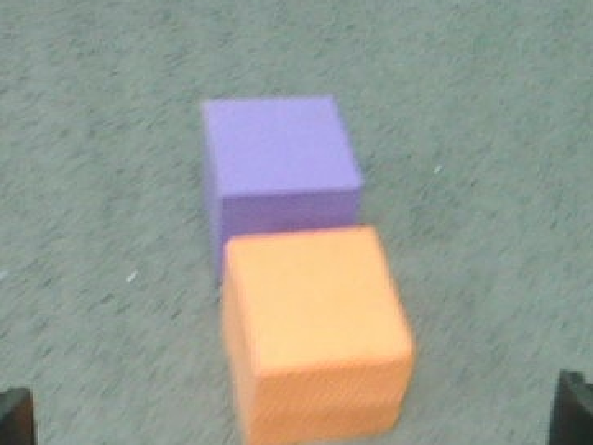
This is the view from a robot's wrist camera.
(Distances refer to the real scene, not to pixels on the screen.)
Tell me how far it is between the point at 280,435 and the point at 365,97. 9.0 in
Identify whichever of the point at 477,4 and the point at 280,435 lies farther from the camera. the point at 477,4
What's the distance to the point at 485,275 from the camera position? 15.3 in
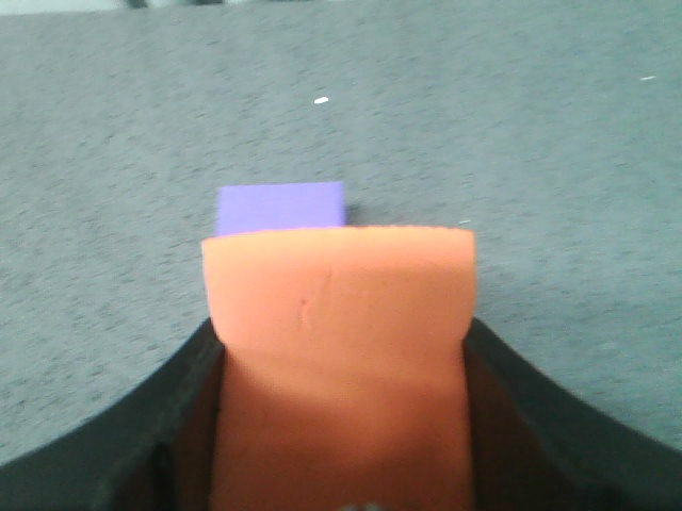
Tell me how far it is between the point at 103,137 and the point at 577,178. 12.0 in
Identify whichever of the point at 103,137 and the point at 473,329 lies farther from the camera. the point at 103,137
What's the distance to the point at 294,86 from the camera position? 14.4 in
